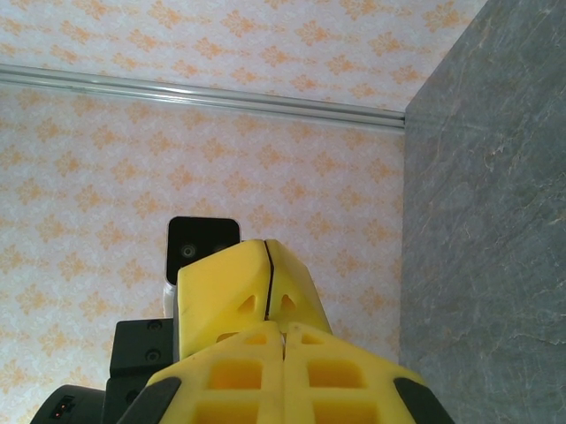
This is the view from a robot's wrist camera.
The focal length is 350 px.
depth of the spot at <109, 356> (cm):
65.9
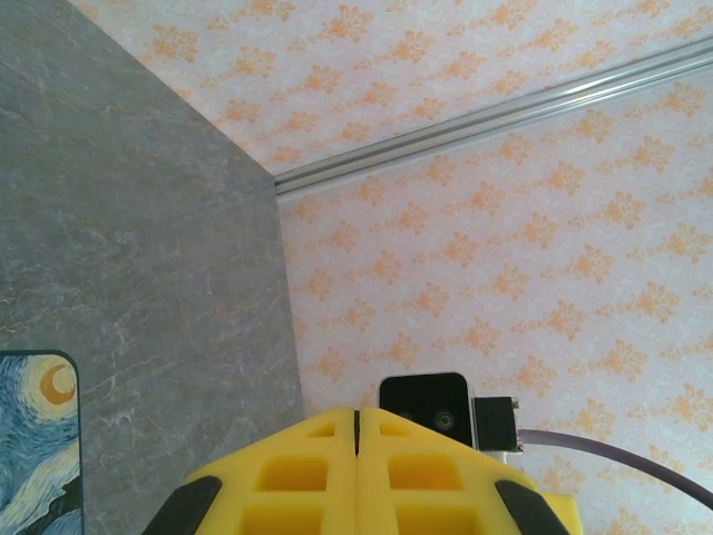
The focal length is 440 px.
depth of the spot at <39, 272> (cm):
30.8
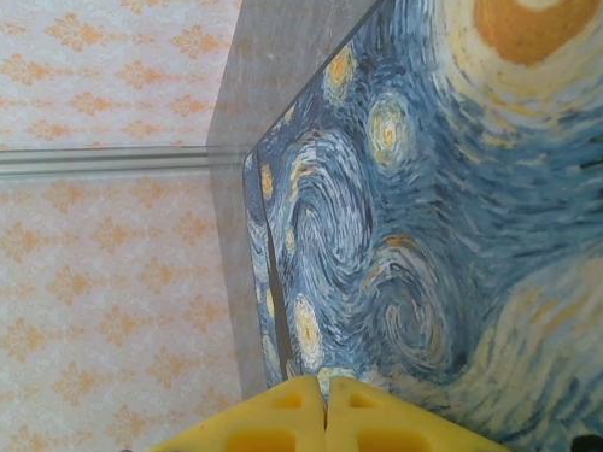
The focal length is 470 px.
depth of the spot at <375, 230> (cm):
10.4
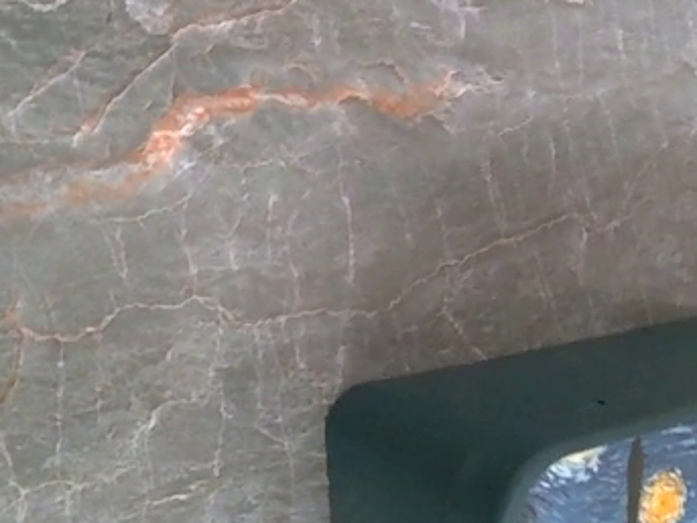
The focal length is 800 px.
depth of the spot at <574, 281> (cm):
23.9
